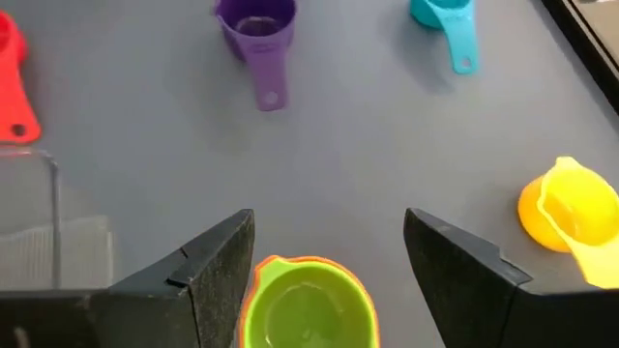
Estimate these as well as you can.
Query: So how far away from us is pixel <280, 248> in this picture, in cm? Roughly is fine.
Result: 26
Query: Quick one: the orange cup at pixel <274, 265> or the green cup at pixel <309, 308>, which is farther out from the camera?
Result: green cup
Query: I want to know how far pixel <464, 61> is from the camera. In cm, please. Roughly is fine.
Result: 32
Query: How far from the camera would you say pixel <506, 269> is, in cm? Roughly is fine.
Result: 6
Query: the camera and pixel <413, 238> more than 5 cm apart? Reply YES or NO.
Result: YES.
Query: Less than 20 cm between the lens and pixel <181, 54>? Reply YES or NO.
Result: NO.
